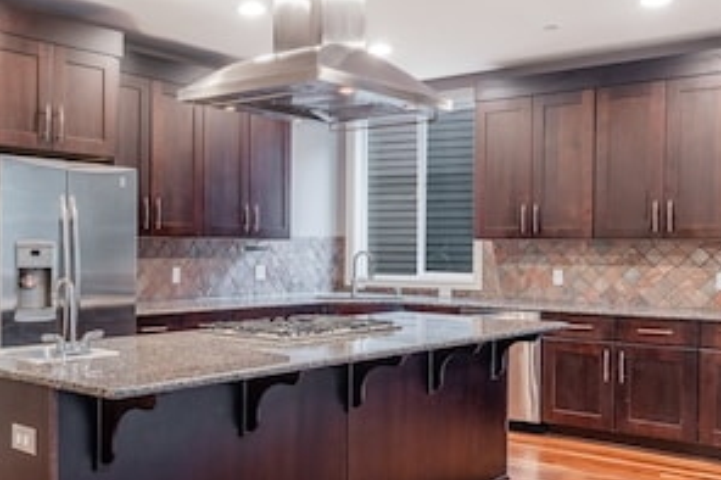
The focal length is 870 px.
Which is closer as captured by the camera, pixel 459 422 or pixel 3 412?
pixel 3 412

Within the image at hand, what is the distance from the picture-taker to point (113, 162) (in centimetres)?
511

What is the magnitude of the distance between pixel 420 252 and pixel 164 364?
4935 mm

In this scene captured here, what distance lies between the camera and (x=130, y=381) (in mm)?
2382

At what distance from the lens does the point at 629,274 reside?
6.48m

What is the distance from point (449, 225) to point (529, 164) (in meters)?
1.05

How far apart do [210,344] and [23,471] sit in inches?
35.6

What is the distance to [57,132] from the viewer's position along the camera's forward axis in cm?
464

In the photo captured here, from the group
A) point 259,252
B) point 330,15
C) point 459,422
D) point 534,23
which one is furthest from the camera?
point 259,252

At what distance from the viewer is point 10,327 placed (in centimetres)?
412

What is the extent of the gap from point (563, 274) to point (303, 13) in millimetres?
3686

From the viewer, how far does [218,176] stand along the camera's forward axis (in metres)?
6.08

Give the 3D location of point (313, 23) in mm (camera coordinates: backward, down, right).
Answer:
(-3680, -903, -208)

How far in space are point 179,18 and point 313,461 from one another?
298 centimetres

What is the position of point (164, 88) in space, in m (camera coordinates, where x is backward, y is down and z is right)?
(-5.69, -1.00, -1.30)

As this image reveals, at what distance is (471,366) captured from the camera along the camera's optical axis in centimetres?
456

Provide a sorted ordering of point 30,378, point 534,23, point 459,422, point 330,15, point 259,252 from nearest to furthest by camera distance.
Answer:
point 30,378, point 330,15, point 459,422, point 534,23, point 259,252

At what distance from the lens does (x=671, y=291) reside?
631cm

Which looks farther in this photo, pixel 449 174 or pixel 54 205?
pixel 449 174

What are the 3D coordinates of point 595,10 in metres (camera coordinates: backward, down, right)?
(-5.31, -1.31, 1.32)

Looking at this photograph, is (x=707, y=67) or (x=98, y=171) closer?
(x=98, y=171)

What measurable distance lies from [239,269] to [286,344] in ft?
11.6

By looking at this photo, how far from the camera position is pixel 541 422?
613 cm
